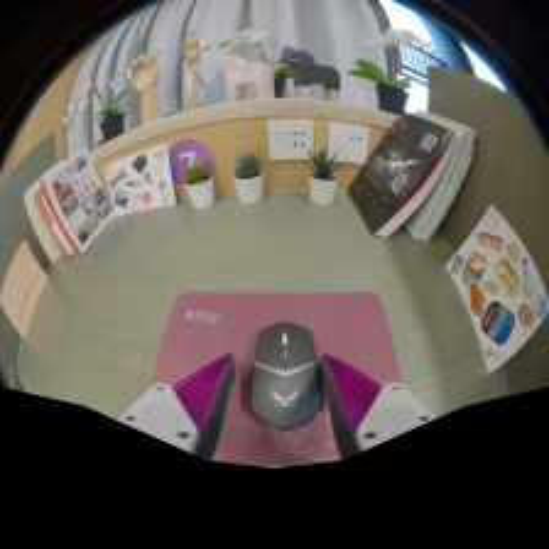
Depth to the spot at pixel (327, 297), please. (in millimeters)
254 mm
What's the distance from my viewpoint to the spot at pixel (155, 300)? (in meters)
0.261 m
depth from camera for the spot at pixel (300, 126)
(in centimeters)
34.7 cm
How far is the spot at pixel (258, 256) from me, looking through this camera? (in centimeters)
31.2 cm
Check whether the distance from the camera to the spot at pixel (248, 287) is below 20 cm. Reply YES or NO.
NO
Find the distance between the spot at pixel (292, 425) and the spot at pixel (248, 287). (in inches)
7.0 in
